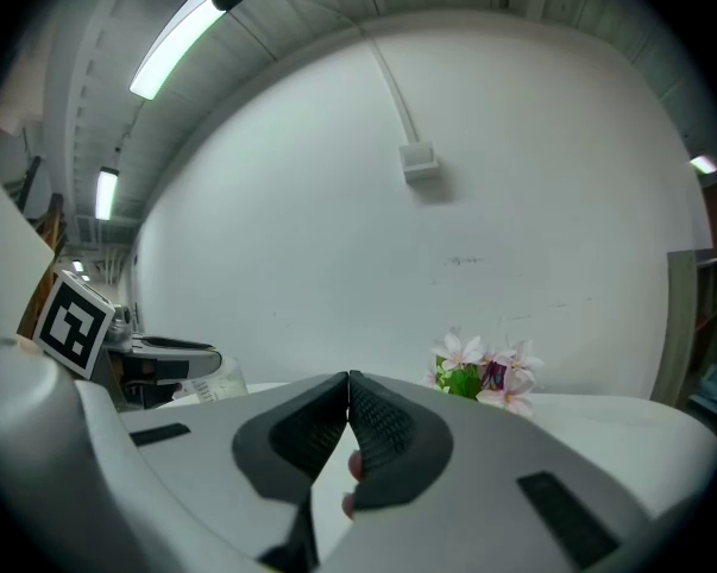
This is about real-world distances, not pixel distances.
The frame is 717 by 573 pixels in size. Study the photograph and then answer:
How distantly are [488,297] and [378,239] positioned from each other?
30.0cm

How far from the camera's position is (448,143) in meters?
0.374

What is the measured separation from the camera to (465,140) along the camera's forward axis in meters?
0.360

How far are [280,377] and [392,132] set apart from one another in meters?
0.871

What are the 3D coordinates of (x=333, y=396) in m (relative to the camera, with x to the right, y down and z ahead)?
(-0.013, 0.059, 0.087)

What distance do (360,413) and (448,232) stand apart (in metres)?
0.421

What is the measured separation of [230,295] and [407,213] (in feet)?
2.397

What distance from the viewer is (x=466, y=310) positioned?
38.5cm

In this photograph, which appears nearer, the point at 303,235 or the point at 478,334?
the point at 478,334

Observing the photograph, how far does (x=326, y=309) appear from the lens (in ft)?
1.643

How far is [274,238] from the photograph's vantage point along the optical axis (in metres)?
0.561

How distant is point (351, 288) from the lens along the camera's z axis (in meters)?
0.475

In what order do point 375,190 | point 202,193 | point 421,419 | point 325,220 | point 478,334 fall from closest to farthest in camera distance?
point 421,419 < point 478,334 < point 375,190 < point 325,220 < point 202,193

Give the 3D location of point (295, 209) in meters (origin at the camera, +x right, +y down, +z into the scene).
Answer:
(-0.201, -0.246, 0.529)

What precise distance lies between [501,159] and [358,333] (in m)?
0.598

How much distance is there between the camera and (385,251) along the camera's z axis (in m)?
0.443

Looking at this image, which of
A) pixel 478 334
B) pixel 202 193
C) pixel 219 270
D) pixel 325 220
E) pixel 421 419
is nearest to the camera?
pixel 421 419

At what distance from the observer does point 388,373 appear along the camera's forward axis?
44.5cm

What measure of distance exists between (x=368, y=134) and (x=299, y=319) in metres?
0.604

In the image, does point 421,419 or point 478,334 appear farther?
point 478,334

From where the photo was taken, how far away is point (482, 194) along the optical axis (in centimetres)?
36.0

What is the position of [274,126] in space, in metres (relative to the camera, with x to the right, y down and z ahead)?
(-0.358, -0.687, 0.567)

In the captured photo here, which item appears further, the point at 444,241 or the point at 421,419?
the point at 444,241
